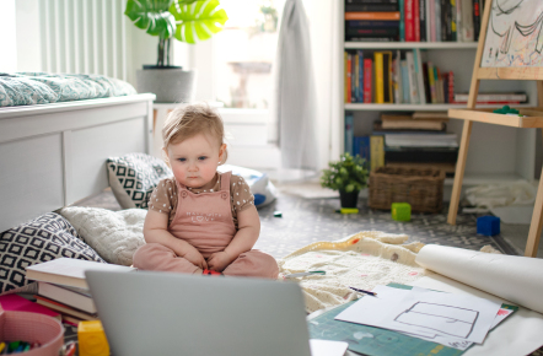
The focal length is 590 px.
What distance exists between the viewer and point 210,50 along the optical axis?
368cm

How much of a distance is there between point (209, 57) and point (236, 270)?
8.15 ft

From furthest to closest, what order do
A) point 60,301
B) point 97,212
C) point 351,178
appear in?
point 351,178, point 97,212, point 60,301

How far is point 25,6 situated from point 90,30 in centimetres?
36

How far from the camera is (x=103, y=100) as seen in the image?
2.23 m

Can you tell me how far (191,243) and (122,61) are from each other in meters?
2.27

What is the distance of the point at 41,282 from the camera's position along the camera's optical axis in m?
1.39

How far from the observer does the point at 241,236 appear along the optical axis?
149 centimetres

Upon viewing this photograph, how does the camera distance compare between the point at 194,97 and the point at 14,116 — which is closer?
the point at 14,116

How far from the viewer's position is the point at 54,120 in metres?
1.81

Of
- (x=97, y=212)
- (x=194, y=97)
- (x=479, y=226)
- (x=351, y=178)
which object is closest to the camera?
(x=97, y=212)

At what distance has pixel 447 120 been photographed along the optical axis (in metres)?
3.19

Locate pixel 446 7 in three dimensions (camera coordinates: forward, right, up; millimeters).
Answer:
(3065, 891, 867)

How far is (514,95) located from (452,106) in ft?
0.98

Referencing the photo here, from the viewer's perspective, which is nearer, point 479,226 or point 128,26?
point 479,226

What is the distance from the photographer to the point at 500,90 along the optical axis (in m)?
3.26

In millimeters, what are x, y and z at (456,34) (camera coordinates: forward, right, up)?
(3078, 946, 733)

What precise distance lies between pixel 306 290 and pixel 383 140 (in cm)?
177

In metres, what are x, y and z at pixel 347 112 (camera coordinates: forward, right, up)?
(3.34, 0.42, 0.37)

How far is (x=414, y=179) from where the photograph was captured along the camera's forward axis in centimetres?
267

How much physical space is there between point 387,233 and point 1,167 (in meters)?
1.26

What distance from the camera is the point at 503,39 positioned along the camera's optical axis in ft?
7.76

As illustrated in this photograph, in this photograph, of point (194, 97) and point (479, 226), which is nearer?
point (479, 226)
